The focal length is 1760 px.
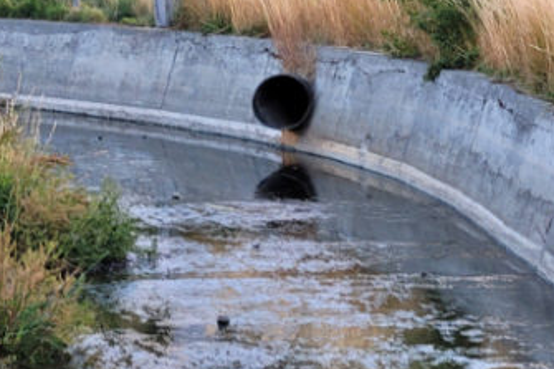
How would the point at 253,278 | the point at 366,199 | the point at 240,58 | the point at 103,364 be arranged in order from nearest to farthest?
the point at 103,364 → the point at 253,278 → the point at 366,199 → the point at 240,58

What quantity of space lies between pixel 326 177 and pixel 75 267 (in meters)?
5.66

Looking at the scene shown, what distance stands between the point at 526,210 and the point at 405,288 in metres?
1.62

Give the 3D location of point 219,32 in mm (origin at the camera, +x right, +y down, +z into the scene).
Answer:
(-705, -1856, 21523)

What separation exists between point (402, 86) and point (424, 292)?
5.35 meters

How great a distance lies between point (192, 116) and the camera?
845 inches

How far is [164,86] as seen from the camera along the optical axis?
22.1m

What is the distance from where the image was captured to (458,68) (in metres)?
16.7

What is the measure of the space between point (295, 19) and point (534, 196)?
23.5 feet

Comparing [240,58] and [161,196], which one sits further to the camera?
[240,58]

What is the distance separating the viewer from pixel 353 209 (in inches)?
627

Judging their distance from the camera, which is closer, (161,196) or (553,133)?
(553,133)

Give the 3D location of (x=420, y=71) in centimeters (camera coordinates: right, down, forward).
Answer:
(142, -111, 1733)

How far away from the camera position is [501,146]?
14697 mm

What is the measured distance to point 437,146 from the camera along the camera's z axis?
16.6 m

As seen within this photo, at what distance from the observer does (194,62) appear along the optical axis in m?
21.7

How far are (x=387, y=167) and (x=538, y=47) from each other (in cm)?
334

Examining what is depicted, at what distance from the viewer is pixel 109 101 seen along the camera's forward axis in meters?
22.8

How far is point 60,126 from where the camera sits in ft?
71.7

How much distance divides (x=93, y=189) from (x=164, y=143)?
4.02 meters

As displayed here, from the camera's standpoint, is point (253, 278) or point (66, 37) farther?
point (66, 37)

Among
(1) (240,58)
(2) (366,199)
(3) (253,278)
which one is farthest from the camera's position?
(1) (240,58)

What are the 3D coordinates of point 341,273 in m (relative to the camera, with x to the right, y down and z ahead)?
(0.48, 0.66, 13.10)
